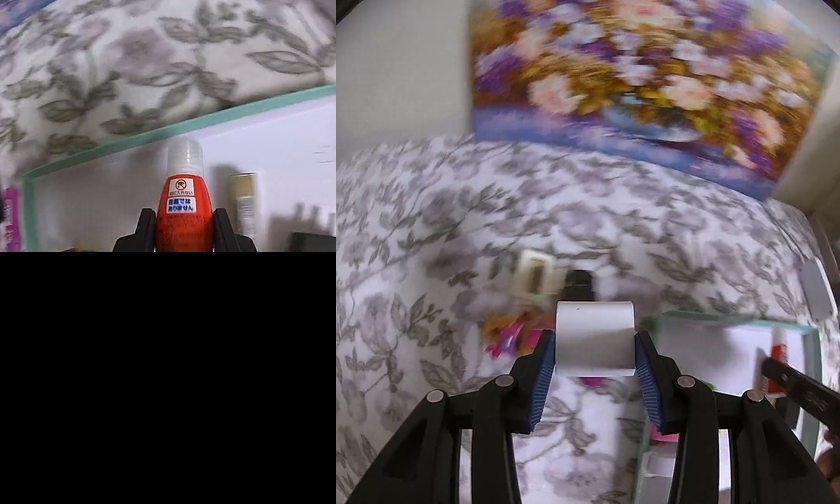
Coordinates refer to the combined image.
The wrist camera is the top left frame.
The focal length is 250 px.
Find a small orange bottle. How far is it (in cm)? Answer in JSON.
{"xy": [182, 238], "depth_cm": 10.4}
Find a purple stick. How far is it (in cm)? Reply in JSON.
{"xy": [13, 226], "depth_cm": 19.9}
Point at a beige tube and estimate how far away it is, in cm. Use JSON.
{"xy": [245, 202], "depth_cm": 14.9}
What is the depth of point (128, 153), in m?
0.186
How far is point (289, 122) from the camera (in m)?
0.174
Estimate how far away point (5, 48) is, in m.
0.289
